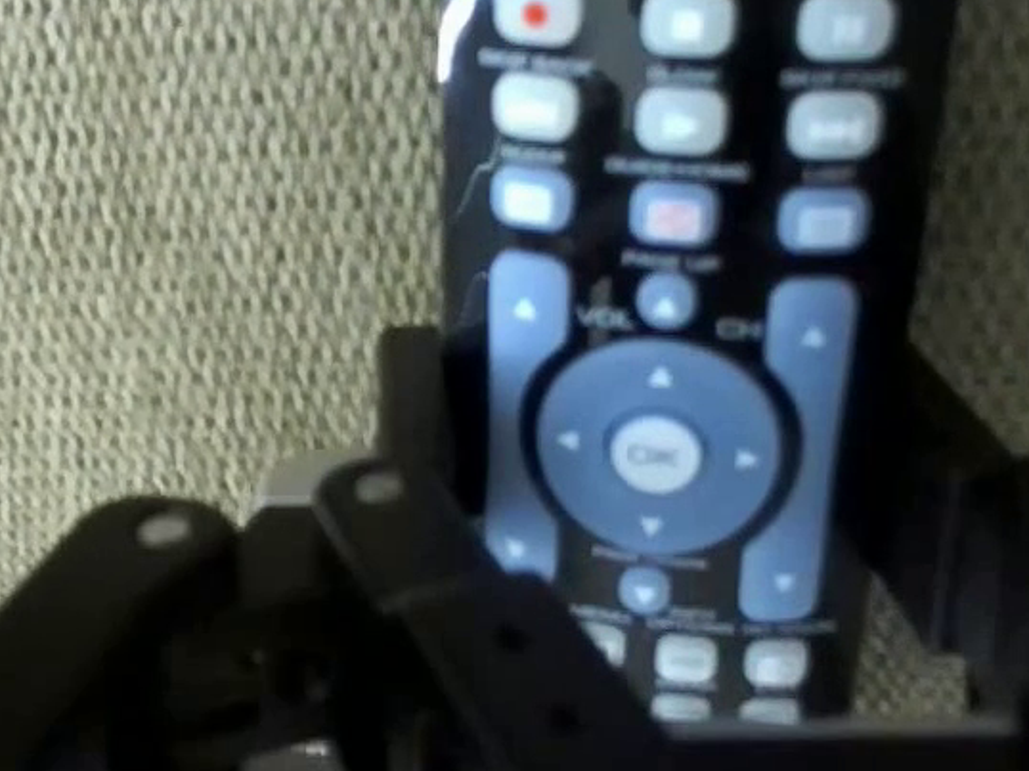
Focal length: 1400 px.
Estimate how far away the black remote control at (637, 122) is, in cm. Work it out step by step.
True size ≈ 4.7 cm
Opposite edges: (447, 119), (935, 128)
Size in pixels = √((935 − 447)² + (128 − 119)²) = 488 px
Depth = focal length × true size ÷ size in pixels = 1400 × 4.7 ÷ 488 = 13.5 cm
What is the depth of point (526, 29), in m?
0.136
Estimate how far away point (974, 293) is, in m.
0.169
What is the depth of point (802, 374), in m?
0.142
